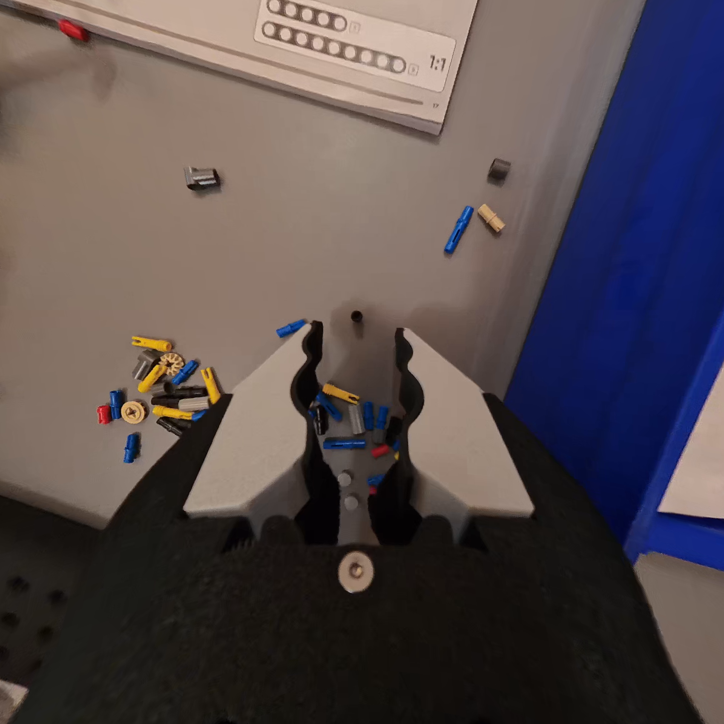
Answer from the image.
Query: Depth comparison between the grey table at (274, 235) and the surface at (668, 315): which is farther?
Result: The grey table at (274, 235)
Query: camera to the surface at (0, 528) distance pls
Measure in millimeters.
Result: Approx. 164 millimeters
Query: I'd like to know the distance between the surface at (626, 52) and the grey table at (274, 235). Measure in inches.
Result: Approx. 7.8 inches
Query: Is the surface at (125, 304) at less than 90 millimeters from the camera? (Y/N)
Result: N
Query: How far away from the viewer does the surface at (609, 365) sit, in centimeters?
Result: Approx. 9.8 centimeters
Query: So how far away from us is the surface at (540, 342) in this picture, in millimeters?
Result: Approx. 150 millimeters
